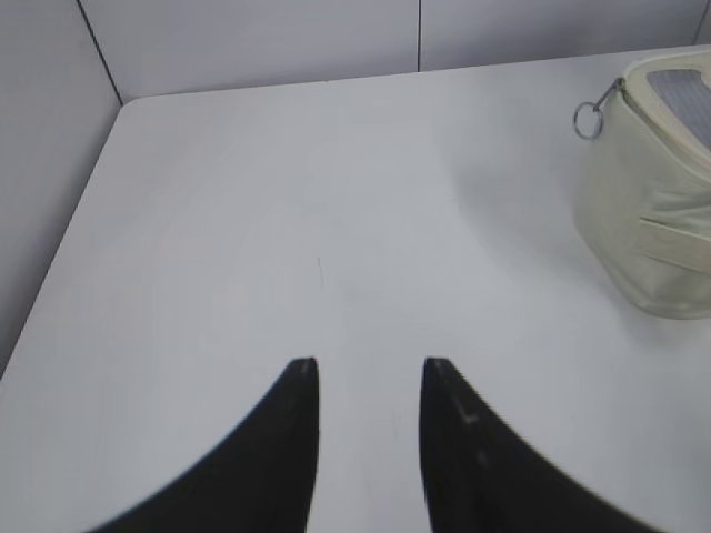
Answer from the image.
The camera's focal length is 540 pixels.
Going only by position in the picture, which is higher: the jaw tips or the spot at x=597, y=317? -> the spot at x=597, y=317
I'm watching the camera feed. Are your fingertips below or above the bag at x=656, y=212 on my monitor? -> below
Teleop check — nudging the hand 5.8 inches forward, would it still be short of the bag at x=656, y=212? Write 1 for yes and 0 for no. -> 1
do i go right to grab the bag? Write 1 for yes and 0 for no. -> 1
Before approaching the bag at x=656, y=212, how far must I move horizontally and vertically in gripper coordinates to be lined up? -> 7.7 inches to the right, then 1.3 inches down
